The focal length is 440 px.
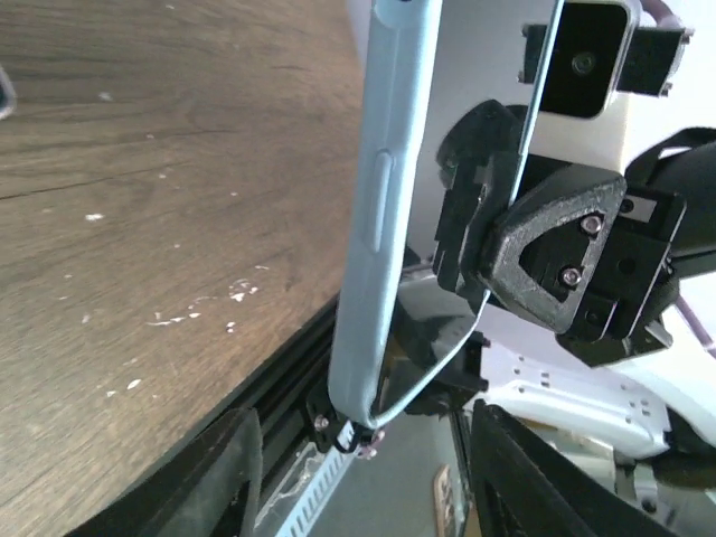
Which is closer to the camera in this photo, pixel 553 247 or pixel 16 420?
pixel 553 247

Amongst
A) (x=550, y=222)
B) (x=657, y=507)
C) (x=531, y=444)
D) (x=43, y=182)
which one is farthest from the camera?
(x=657, y=507)

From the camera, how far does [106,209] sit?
0.876ft

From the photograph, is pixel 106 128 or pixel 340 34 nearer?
pixel 106 128

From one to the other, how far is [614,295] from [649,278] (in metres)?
0.015

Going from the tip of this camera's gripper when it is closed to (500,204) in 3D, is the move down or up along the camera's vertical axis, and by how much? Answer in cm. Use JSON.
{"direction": "up", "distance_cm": 5.6}

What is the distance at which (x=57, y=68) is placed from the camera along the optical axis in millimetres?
248

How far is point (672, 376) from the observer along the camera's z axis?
0.330 metres

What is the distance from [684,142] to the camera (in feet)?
0.793

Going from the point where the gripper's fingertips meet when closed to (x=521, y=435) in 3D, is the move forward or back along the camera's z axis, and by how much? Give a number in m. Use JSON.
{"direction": "back", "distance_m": 0.021}

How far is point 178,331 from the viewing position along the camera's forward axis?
1.007ft

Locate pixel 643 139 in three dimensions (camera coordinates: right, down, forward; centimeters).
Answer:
(37.5, -17.7, 57.7)

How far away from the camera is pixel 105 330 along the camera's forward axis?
260 millimetres

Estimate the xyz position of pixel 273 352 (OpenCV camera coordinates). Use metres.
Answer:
(-0.081, 0.073, 0.399)

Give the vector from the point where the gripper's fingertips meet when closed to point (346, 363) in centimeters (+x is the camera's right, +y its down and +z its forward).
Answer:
(-0.4, -1.5, 0.2)

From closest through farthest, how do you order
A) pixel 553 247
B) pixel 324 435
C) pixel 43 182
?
pixel 553 247 < pixel 43 182 < pixel 324 435

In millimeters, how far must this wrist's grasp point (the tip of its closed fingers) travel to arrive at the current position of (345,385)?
11

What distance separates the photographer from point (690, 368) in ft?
1.060

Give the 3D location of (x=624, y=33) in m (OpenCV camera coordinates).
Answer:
(0.095, -0.087, 0.158)

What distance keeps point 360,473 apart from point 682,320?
1.222ft

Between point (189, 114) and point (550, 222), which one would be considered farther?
point (189, 114)

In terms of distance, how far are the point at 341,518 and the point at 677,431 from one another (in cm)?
34.7

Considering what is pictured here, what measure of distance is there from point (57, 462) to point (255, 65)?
355 millimetres

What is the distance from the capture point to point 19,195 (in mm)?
225

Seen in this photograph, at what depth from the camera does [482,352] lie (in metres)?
0.435

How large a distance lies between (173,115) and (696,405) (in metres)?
0.467

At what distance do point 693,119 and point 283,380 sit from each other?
0.592 metres
